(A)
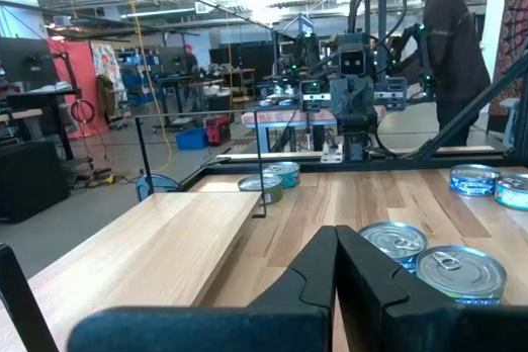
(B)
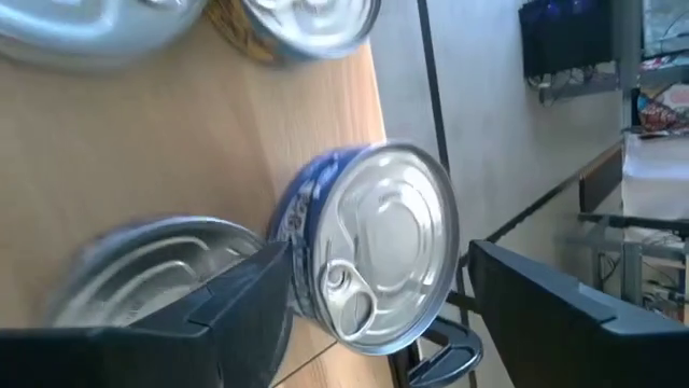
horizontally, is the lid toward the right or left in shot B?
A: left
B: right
A
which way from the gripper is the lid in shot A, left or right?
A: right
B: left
A
